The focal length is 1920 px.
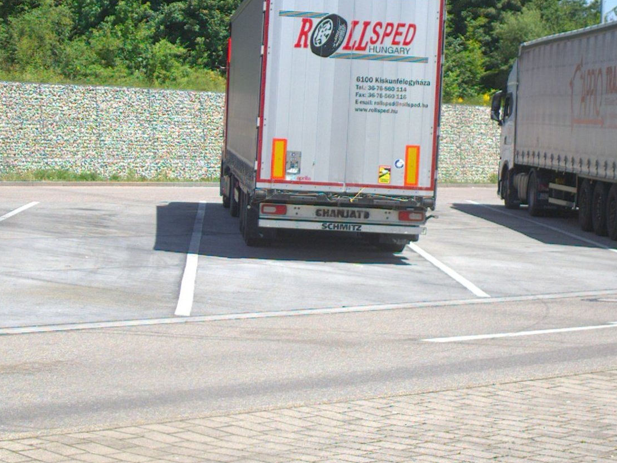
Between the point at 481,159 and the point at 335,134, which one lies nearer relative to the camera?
the point at 335,134

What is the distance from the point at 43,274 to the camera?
74.3 ft

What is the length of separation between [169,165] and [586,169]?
58.4 feet

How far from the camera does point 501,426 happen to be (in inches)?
407

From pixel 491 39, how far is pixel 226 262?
45.3m

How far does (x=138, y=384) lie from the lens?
1280cm

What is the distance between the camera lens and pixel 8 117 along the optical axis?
50246 mm

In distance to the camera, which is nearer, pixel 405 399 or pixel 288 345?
pixel 405 399

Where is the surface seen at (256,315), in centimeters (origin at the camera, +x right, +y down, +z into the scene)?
(-52, 84, 1935)

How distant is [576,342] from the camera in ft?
54.3

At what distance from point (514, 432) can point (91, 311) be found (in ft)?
31.1

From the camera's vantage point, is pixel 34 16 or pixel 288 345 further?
pixel 34 16

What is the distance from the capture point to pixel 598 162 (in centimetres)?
3779

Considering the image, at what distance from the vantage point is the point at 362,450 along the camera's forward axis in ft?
30.7

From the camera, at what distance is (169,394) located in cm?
1221

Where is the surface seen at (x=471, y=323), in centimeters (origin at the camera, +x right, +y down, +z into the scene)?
(158, 89, 1876)

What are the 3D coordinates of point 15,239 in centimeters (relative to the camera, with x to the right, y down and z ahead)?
(-430, 12, 2805)

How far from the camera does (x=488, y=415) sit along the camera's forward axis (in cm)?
1079

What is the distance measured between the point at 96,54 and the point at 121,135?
3.69 meters

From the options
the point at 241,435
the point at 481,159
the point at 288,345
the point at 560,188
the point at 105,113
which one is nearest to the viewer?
the point at 241,435

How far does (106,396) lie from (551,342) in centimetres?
563

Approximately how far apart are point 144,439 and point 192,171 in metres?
45.6

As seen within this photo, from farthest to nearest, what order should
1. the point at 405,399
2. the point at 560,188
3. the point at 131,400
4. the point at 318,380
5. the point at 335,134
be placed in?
1. the point at 560,188
2. the point at 335,134
3. the point at 318,380
4. the point at 131,400
5. the point at 405,399
